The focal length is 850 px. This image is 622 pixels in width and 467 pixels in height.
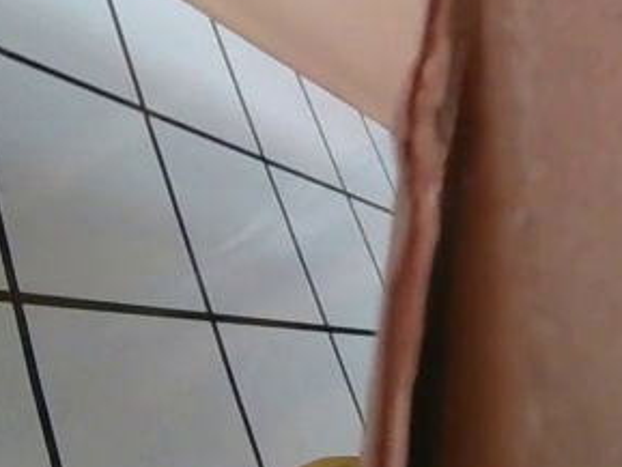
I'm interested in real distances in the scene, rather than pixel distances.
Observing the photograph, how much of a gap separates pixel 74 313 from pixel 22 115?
7.6 cm

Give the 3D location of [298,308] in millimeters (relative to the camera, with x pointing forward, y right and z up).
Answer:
(415, -6, -36)

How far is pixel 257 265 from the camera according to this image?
0.401 m

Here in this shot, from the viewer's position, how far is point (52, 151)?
309 millimetres

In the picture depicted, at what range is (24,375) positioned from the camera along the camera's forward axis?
24.8 centimetres

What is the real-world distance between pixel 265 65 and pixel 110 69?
18.2 cm

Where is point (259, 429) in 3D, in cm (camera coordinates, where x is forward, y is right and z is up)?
(33.5, -2.0, -7.6)

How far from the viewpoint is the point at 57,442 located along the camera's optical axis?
247 mm

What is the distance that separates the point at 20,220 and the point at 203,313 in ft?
0.294

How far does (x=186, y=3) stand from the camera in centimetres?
48.0

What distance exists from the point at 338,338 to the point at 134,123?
152 millimetres

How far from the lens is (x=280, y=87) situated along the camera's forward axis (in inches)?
21.41

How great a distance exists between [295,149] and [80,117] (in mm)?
196

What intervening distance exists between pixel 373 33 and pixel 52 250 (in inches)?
15.93

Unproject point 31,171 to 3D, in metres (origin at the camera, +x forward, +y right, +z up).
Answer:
(0.294, -0.095, 0.021)

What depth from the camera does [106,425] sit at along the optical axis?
0.267 meters

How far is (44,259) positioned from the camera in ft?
0.912

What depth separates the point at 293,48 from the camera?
58.7 centimetres
